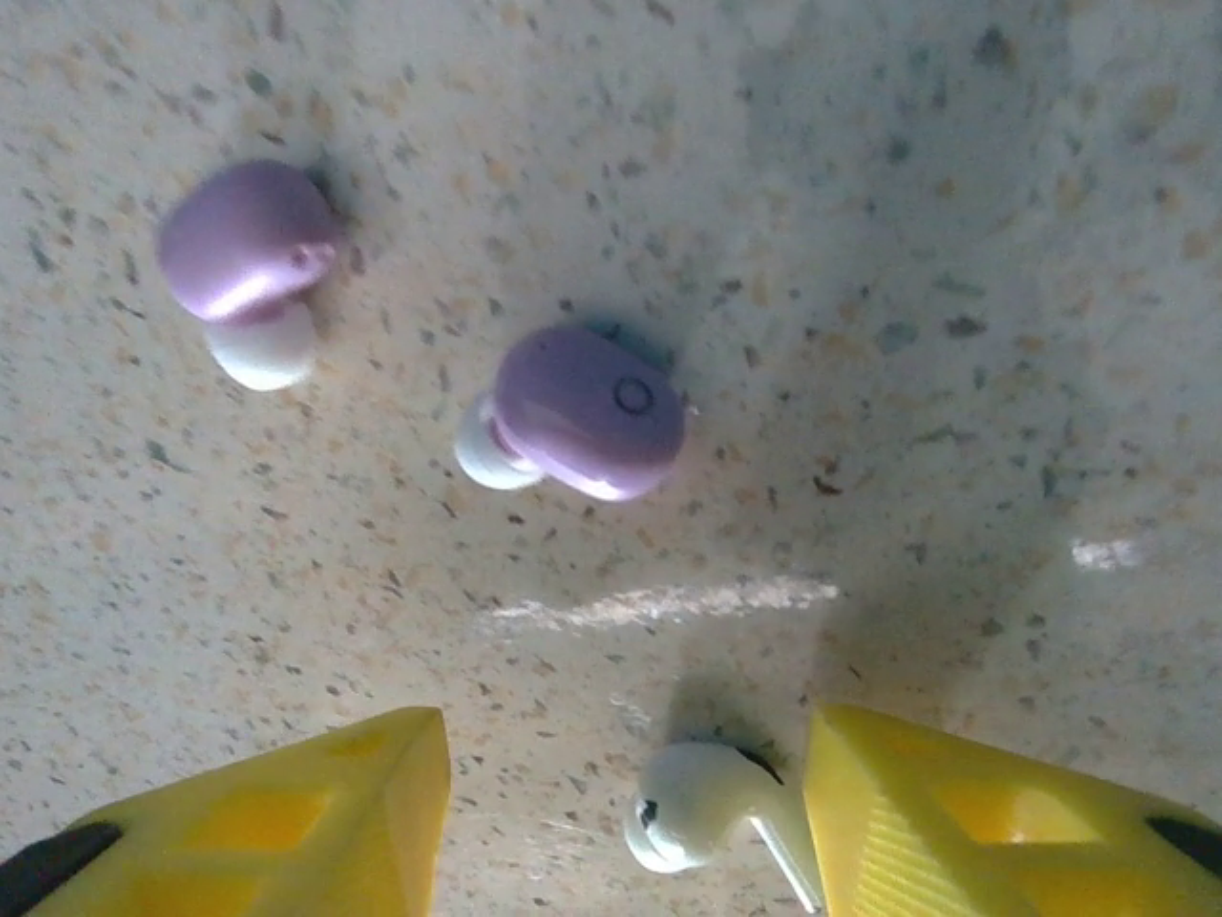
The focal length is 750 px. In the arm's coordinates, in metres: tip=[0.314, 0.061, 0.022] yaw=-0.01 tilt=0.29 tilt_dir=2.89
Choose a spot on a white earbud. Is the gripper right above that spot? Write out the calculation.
White earbud: at (697, 805)
Where the gripper would land: (649, 681)
Offset right in the image ~ 0.009 m
Offset up in the image ~ -0.013 m
Image right, in the arm's axes = (cos(yaw), sin(yaw)) = (cos(-0.01), sin(-0.01)) = (1.000, -0.010)
Image up, in the arm's axes = (-sin(yaw), cos(yaw)) = (0.010, 1.000)
Move = offset right * image right + offset up * image up = 0.009 * (1.000, -0.010) + (-0.013) * (0.010, 1.000) = (0.009, -0.013) m
Goal = tip + move = (0.314, 0.061) + (0.009, -0.013) = (0.323, 0.048) m
Length of the move = sqrt(0.009**2 + (-0.013)**2) = 0.016 m
Lined up (within 0.02 m)? 0.016 < 0.02, so yes
